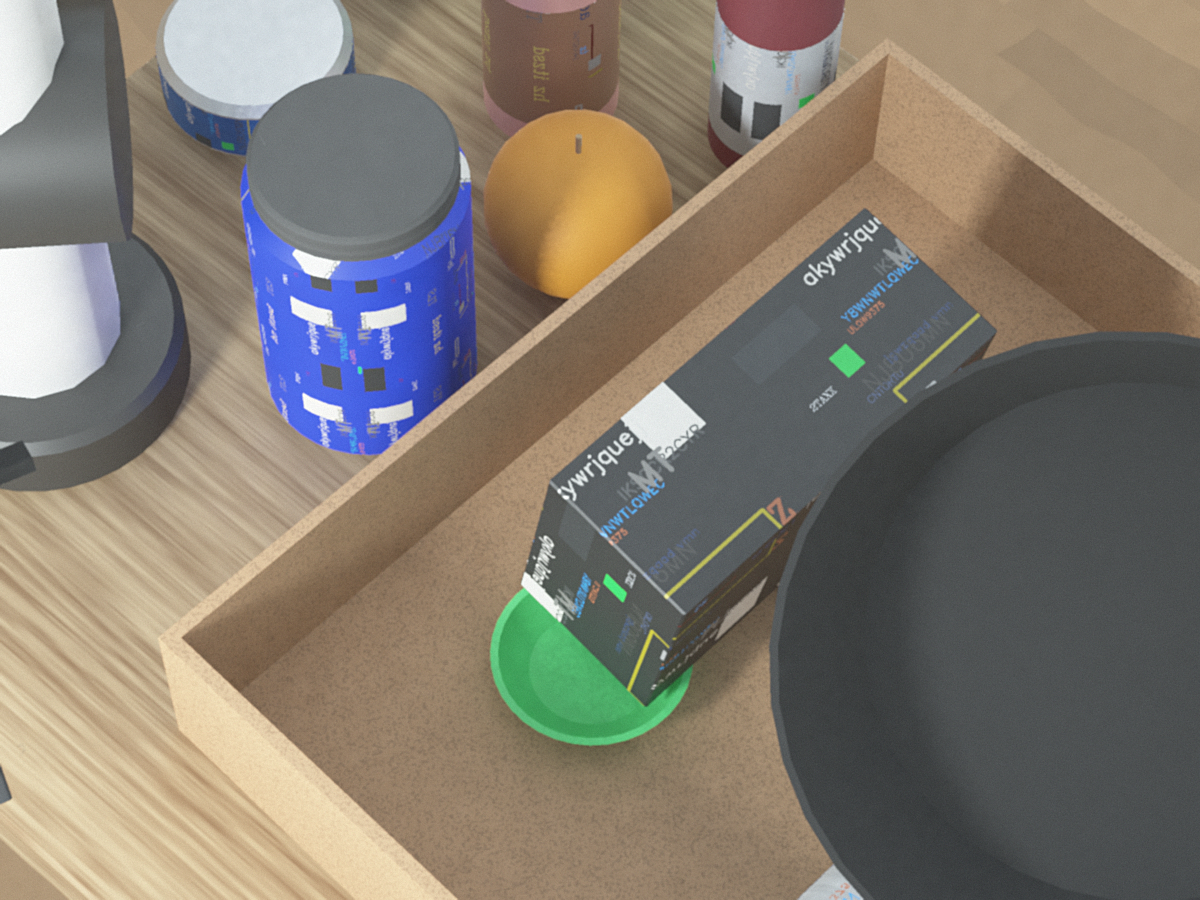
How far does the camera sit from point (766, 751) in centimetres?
119.1

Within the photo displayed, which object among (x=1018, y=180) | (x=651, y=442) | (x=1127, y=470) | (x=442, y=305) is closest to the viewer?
(x=1127, y=470)

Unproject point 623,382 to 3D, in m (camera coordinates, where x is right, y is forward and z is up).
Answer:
(0.010, 1.279, 0.028)

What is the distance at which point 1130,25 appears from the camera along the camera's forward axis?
253.6 cm

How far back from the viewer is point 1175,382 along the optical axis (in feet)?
3.353

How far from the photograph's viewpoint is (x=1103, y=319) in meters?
1.287

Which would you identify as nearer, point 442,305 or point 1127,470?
point 1127,470

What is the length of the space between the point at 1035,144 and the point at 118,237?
144.5cm

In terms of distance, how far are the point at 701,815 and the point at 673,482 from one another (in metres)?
0.144

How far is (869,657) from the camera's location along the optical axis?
1073 mm

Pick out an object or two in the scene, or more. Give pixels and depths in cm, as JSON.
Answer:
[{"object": "jar", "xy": [360, 258], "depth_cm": 114.4}]

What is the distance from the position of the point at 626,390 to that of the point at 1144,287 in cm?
21.5

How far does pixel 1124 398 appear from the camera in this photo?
103.0 cm

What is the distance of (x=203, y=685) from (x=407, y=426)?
164 mm

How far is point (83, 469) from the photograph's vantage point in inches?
48.82

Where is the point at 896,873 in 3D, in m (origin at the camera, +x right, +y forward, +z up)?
(0.102, 1.062, -0.145)

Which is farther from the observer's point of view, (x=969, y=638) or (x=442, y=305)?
(x=442, y=305)

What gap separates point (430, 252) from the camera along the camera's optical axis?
115.6 cm
